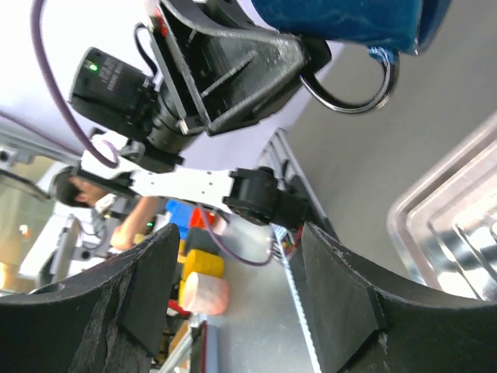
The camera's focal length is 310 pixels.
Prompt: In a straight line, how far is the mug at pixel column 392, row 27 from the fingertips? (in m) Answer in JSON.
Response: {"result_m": 0.108}

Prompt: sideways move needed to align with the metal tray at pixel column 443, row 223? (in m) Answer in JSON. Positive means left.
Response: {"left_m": -0.216}

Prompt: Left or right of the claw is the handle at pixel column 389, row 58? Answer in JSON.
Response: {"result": "right"}

